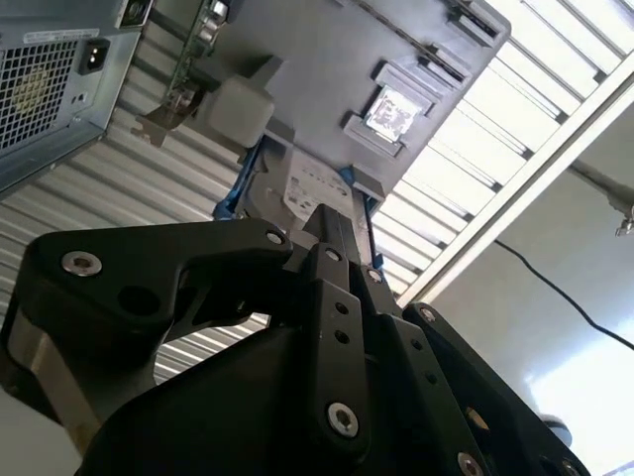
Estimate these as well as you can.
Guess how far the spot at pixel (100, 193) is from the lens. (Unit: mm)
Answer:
Maybe 386 millimeters.
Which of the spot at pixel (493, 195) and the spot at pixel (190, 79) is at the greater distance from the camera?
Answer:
It would be the spot at pixel (493, 195).
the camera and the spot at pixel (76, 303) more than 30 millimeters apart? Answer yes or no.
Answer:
Yes
